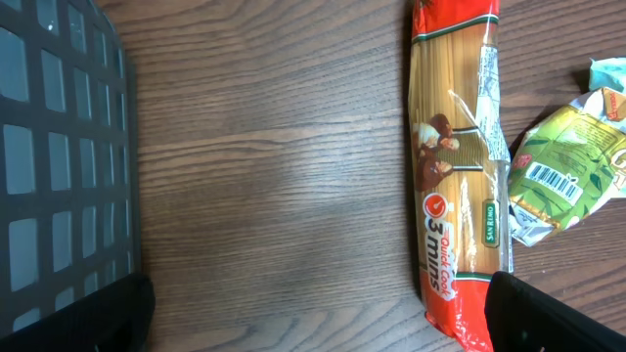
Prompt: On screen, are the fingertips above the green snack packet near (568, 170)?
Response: No.

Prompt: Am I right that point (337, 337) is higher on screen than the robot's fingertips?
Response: No.

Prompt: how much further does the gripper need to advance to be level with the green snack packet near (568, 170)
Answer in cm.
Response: 14 centimetres.

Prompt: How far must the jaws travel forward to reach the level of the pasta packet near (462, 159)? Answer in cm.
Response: 13 centimetres.

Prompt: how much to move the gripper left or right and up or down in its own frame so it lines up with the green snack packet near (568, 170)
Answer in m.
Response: 0.19 metres right, 0.03 metres down.

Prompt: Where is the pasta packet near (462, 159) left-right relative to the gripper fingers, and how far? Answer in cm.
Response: 10 centimetres right.

